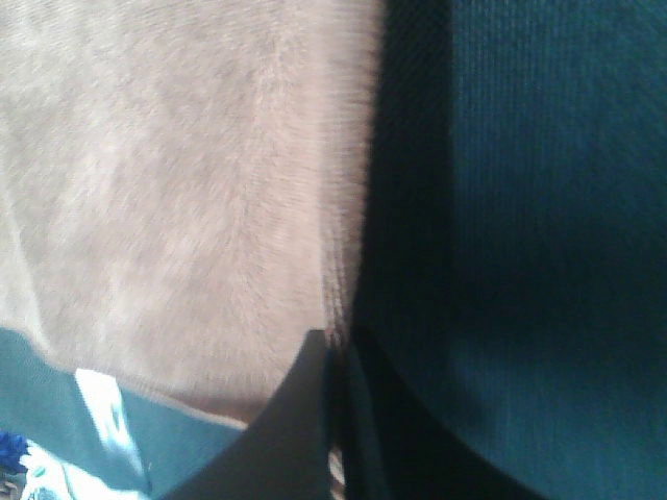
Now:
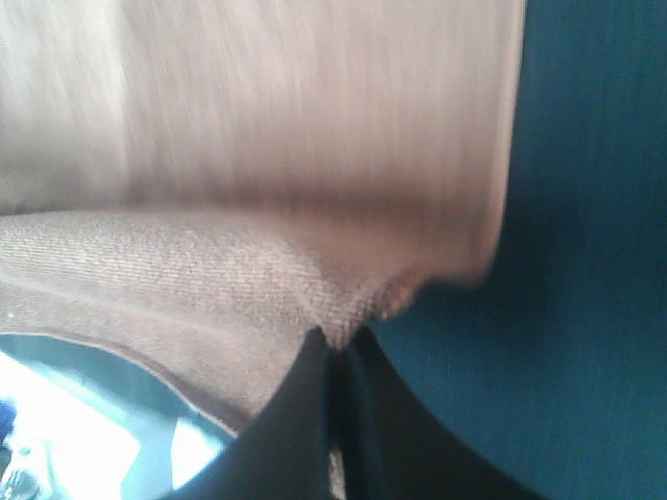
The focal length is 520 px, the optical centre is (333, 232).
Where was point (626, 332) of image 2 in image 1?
[606, 454]
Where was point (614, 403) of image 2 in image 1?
out of view
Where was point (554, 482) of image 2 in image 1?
out of view
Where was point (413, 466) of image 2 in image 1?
on the gripper
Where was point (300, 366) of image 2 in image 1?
on the gripper
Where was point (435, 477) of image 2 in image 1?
on the gripper
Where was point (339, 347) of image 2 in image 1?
on the gripper
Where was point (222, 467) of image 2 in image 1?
on the gripper
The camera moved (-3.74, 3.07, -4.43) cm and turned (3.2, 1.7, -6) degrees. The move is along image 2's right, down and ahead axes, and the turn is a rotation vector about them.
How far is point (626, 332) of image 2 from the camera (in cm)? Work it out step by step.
In image 1: (606, 454)
Lens distortion: small
With the camera's turn undone = (606, 454) rotated by (-3.2, -1.7, 6) degrees = (567, 513)
Disparity in y = 513 − 332 = 181 px
Pixels from centre = 513 − 232 = 281 px
Depth = (focal length × move down − pixels from centre × move ahead) ÷ disparity = (520 × 3.07 − 281 × (-4.43)) ÷ 181 = (1596.4 − (-1244.83)) ÷ 181 = 2841.23 ÷ 181 = 15.7 cm
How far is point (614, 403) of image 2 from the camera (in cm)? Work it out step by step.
In image 1: out of view, so can't triangulate
Depth by eye ≈ 16.5 cm
